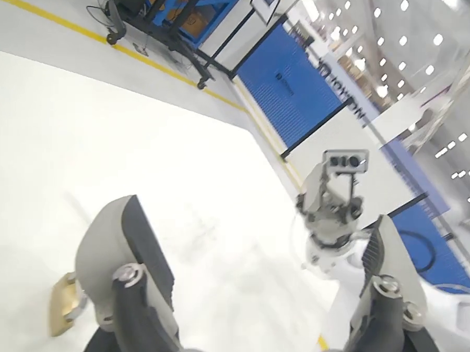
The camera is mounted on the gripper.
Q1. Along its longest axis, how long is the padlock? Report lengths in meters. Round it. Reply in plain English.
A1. The longest measurement of the padlock is around 0.05 metres.

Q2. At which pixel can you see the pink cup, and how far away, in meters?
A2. I can't see the pink cup here.

